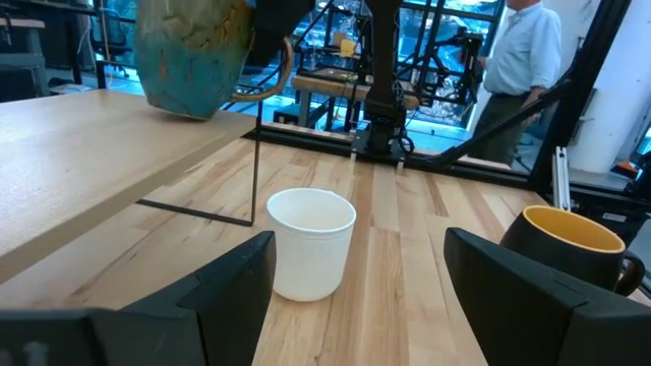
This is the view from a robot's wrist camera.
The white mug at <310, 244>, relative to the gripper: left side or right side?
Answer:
left
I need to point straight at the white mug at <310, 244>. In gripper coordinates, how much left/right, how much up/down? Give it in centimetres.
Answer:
2.6 to the left and 9.1 down
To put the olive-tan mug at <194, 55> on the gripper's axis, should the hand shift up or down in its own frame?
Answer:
up
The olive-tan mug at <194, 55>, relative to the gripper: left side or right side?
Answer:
left
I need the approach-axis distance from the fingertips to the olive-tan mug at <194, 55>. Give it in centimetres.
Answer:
19.8
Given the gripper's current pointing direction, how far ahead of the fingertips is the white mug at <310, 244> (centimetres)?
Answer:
15.8
